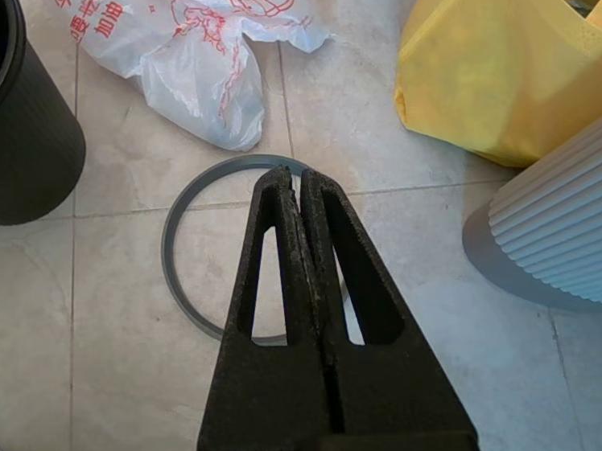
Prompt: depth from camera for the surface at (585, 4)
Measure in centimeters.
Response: About 50.1 centimeters

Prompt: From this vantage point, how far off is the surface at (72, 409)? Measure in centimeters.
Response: About 62.2 centimeters

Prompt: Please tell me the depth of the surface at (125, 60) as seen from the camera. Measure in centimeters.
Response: About 66.0 centimeters

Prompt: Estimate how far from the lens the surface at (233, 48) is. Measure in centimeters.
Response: About 66.0 centimeters

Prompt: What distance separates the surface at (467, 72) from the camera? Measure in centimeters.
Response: About 62.9 centimeters

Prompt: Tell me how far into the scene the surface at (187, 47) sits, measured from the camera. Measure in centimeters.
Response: About 66.3 centimeters

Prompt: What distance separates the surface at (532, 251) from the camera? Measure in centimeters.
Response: About 59.5 centimeters

